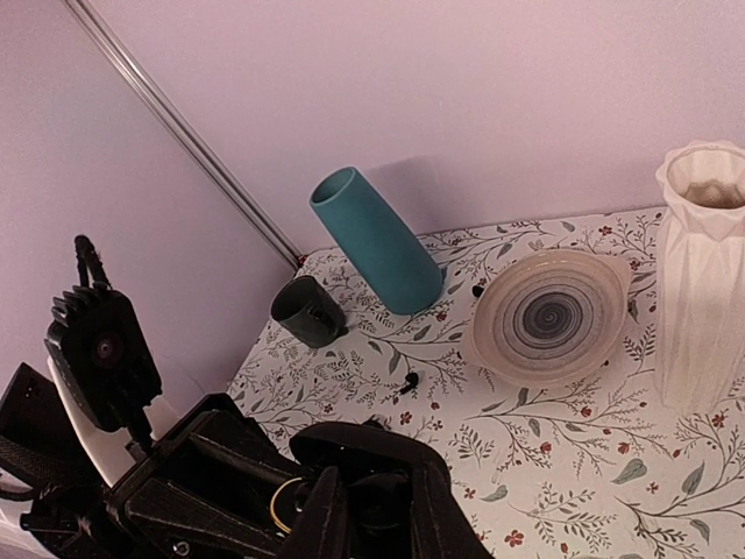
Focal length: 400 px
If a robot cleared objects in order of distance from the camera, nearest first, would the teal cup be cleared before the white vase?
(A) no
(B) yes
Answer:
(A)
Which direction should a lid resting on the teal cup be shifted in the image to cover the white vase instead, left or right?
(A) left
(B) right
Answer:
(B)
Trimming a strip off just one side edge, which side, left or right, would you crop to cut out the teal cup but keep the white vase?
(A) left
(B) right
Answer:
(A)
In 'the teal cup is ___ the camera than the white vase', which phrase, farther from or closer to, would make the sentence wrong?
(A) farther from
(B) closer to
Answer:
(B)
